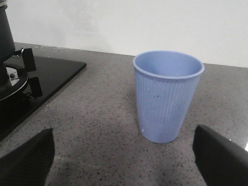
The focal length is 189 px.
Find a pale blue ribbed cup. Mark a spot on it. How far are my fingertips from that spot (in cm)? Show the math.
Where the fingertips would meet: at (126, 140), depth ~ 11.7 cm
Pale blue ribbed cup: at (167, 95), depth ~ 19.7 cm
Forward = object depth - fingertip depth = 19.7 - 11.7 = 8.0 cm
Right of the fingertips ~ 4.3 cm
Down from the fingertips ~ -2.5 cm
Distance = sqrt(forward**2 + right**2 + down**2) = sqrt(8.0**2 + 4.3**2 + (-2.5)**2) = 9.4 cm
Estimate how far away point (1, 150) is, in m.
0.242
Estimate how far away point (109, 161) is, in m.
0.230
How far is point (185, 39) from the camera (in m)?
0.474
